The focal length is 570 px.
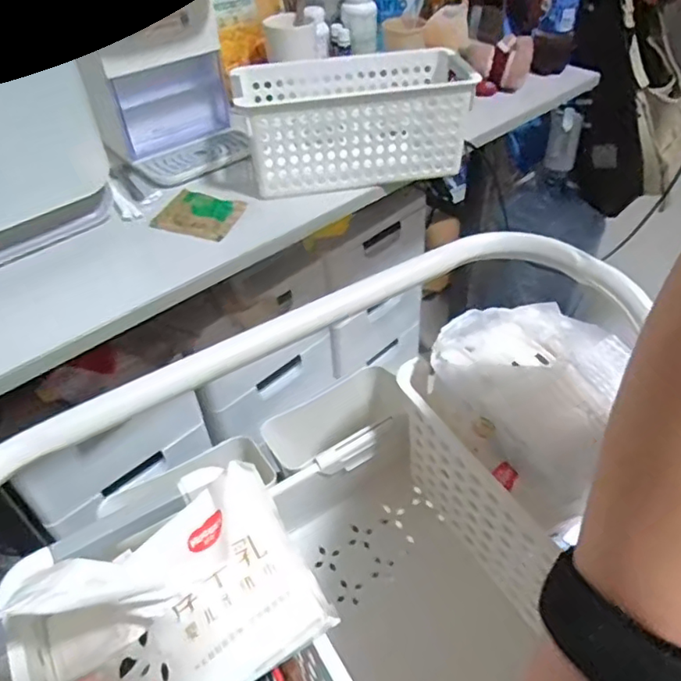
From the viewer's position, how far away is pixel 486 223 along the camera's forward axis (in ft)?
4.578

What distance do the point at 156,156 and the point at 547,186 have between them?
873mm

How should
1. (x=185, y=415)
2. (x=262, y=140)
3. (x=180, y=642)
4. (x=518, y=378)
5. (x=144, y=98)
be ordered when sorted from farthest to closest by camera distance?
(x=185, y=415) → (x=144, y=98) → (x=262, y=140) → (x=518, y=378) → (x=180, y=642)

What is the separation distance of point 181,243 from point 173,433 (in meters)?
0.381

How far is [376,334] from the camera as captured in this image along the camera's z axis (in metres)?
1.254

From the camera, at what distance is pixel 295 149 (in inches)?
25.29

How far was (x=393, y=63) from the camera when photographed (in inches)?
27.64

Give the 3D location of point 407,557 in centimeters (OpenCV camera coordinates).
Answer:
(4.8, 15.8, 41.2)

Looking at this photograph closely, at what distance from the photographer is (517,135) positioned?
4.061 ft

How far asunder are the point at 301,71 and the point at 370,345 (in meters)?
0.665

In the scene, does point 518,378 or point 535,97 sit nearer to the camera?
point 518,378

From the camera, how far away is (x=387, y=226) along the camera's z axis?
1.076m

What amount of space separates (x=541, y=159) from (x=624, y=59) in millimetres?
230

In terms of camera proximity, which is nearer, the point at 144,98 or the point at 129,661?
the point at 129,661

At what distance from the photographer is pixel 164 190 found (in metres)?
0.689

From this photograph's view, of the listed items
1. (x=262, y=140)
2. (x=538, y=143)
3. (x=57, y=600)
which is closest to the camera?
(x=57, y=600)

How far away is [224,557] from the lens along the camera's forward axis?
270mm

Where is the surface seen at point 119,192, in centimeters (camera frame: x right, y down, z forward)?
(-26.9, -18.0, 69.2)

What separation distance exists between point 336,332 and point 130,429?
42.8 cm

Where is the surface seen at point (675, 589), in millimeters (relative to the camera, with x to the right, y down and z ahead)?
(101, 75, 171)

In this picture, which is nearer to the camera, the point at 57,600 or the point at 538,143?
the point at 57,600

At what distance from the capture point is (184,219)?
659mm

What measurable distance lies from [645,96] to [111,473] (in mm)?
1219
